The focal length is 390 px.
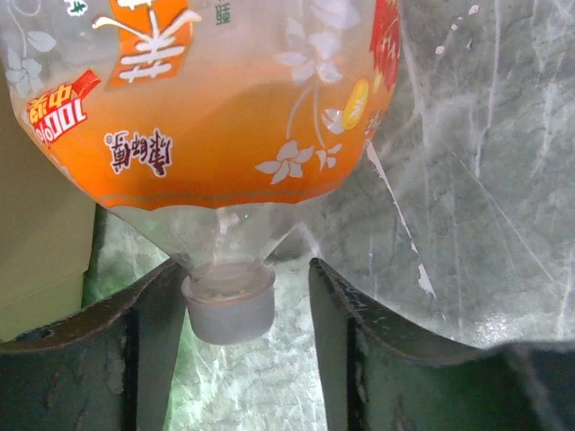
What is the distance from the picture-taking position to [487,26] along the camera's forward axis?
115 millimetres

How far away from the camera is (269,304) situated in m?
0.12

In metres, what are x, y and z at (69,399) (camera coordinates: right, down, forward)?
(-0.034, 0.029, 0.058)

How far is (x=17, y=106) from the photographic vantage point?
0.10m

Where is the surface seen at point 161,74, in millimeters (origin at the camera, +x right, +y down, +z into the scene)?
(-27, -30, 82)

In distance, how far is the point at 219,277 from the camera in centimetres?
10.8

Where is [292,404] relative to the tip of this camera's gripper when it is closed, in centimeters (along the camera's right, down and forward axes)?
(1.7, 6.7, 2.5)

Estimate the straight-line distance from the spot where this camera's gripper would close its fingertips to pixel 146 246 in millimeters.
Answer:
65

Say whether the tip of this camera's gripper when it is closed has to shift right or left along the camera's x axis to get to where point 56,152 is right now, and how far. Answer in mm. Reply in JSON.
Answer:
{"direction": "left", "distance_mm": 43}

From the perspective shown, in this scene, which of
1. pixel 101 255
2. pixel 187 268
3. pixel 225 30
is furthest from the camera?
pixel 101 255

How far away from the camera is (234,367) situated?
182 mm

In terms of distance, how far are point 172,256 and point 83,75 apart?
50mm

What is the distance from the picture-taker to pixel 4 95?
0.11 m

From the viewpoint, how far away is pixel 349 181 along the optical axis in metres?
0.14

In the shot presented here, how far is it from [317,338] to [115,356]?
2.78 inches

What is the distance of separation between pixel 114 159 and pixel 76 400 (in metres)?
0.05

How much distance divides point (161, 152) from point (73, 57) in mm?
32

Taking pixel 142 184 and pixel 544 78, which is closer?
pixel 142 184

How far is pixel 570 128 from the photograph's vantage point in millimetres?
114

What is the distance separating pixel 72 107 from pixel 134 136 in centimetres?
1.8

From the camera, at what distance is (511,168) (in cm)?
12.1

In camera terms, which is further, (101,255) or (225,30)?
(101,255)

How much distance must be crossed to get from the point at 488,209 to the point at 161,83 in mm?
104

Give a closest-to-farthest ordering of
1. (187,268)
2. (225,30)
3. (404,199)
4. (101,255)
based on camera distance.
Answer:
1. (225,30)
2. (187,268)
3. (404,199)
4. (101,255)

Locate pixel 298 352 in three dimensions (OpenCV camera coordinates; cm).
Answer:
(0.5, 5.9, 16.6)

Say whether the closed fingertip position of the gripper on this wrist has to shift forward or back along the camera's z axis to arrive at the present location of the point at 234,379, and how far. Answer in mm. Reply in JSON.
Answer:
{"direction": "forward", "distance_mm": 35}

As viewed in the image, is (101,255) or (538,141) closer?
(538,141)
